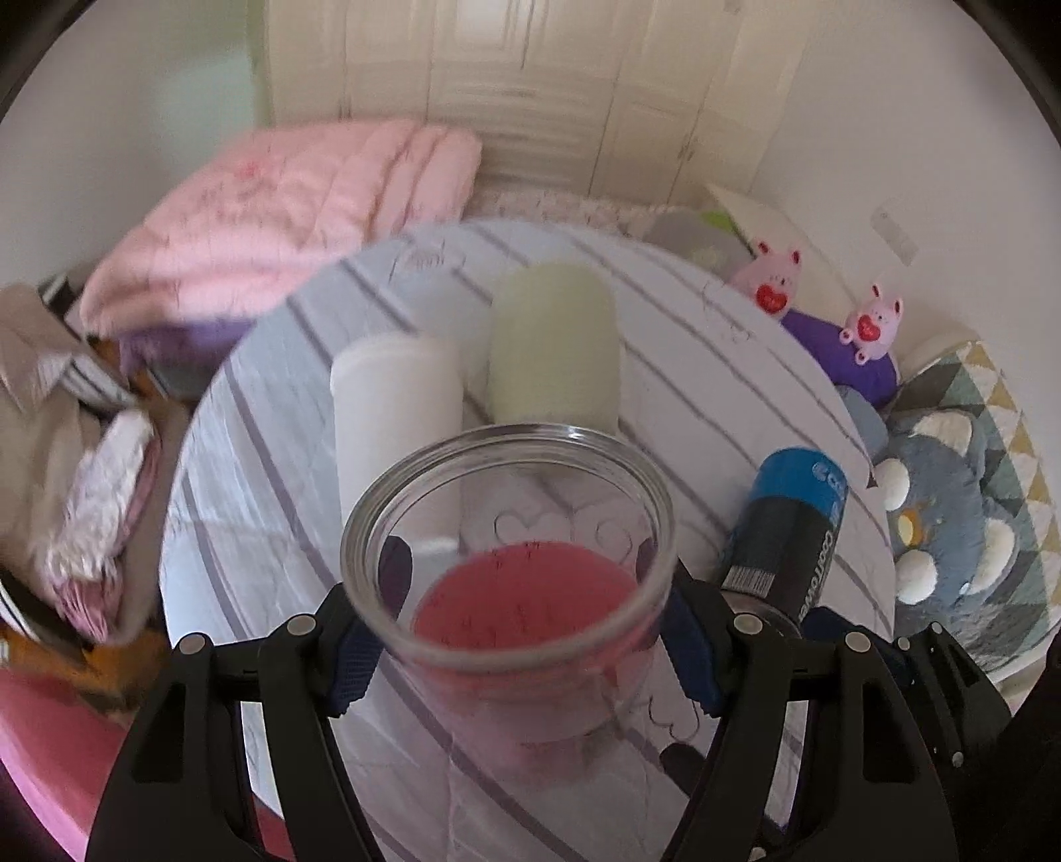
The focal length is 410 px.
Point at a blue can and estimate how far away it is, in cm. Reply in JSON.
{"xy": [790, 531], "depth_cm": 16.7}
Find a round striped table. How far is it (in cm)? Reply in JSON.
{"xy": [730, 372], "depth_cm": 30.2}
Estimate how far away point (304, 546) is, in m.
0.187
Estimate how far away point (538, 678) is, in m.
0.068
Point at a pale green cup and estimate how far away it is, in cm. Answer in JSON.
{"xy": [554, 345], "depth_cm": 20.2}
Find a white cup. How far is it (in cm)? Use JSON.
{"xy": [398, 405], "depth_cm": 17.6}
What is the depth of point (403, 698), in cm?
15.5
